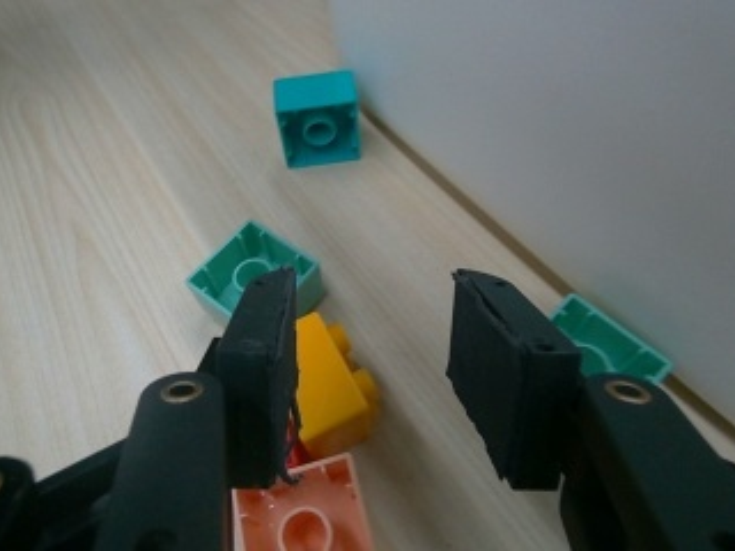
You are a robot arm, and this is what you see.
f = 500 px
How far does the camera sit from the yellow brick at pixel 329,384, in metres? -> 0.130 metres
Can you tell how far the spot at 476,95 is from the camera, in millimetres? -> 150 millimetres
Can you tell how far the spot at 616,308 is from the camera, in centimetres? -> 15.2 centimetres
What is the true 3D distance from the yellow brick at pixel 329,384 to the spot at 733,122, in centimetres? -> 10.1 centimetres
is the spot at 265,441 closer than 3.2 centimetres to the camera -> no
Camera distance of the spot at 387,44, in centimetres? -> 17.4 centimetres
